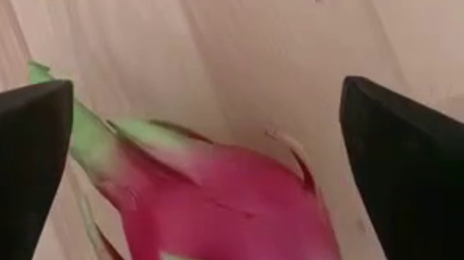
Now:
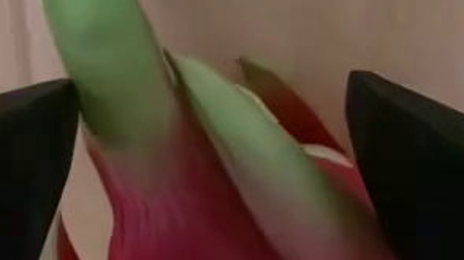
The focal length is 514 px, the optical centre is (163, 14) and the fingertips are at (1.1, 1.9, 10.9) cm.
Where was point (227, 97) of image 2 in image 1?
[147, 124]
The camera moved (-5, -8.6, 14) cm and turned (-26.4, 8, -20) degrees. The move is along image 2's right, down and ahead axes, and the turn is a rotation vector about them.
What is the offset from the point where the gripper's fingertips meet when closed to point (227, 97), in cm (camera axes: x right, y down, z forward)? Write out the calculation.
Match in image 1: (147, 124)
Lens distortion: small
Corrected for the turn = (147, 124) rotated by (26.4, -8, 20) degrees = (78, -139)
Disparity in y = -139 - 97 = -236 px
Pixels from centre = -139 - 14 = -153 px
Depth = (focal length × move down - pixels from centre × move ahead) / disparity = (514 × (-8.6) - (-153) × 14) / (-236) = (-4420.4 - (-2142)) / (-236) = -2278.4 / (-236) = 9.7 cm
Right of the camera = (x - centre x) × depth / focal length = (227 - 163) × 9.7 / 514 = 1.2 cm
Down from the camera = (y - centre y) × depth / focal length = (97 - 14) × 9.7 / 514 = 1.6 cm
Offset = (right, down, depth) - fingertips = (1.2, 1.6, 9.7) - (1.1, 1.9, 10.9) = (0.1, -0.3, -1.2) cm
Is that point where the fingertips would close? yes
